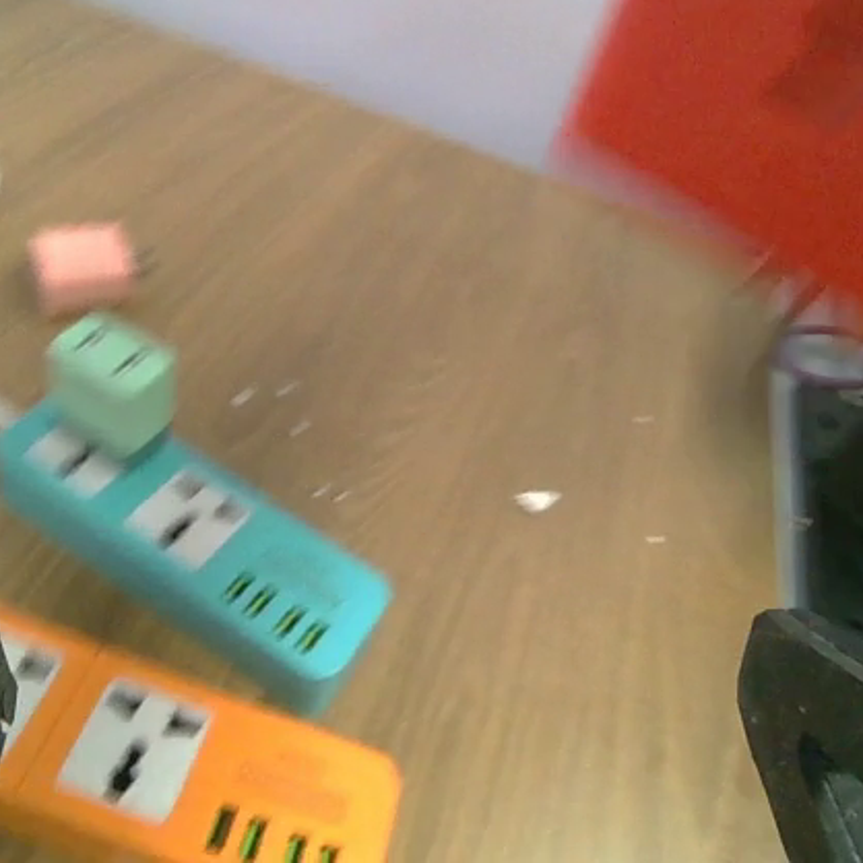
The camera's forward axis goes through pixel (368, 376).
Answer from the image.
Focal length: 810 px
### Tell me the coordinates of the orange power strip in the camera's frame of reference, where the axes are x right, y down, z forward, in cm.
-7.0, 11.3, 23.6

